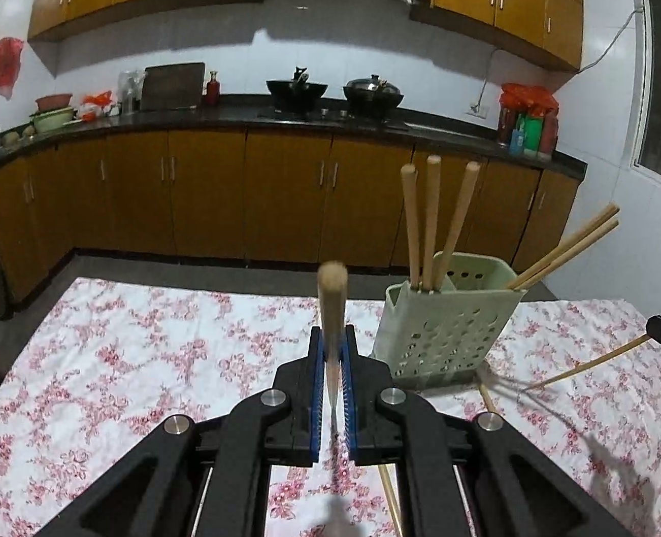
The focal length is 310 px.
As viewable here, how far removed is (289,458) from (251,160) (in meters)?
1.402

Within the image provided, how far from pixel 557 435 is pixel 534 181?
1.620m

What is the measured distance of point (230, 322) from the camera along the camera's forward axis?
38.8 cm

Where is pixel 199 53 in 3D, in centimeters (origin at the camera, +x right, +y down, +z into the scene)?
(-80.5, -130.3, 145.9)

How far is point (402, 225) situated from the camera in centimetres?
155.0

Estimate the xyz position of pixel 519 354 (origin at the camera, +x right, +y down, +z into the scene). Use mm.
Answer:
(276, 128, 386)

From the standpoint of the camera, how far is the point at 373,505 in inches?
8.31

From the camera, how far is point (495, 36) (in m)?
1.296

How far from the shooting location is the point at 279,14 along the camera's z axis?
1.385 metres

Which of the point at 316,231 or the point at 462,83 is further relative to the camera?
the point at 462,83

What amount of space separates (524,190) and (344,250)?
1072mm

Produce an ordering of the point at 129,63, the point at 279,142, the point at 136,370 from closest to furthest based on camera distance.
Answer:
the point at 136,370 < the point at 279,142 < the point at 129,63

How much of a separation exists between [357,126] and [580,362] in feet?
4.142

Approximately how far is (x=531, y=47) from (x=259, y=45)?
5.514 feet

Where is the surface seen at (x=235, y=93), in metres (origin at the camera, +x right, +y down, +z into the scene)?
(-0.580, -1.053, 1.623)

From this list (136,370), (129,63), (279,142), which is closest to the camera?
(136,370)

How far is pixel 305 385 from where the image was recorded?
8.6cm

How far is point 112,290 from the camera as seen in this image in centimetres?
39.6

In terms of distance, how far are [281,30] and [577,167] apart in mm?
2015

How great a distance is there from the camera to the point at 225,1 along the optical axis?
1.247 meters

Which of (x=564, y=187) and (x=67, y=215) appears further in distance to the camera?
(x=564, y=187)

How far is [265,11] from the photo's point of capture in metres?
1.367
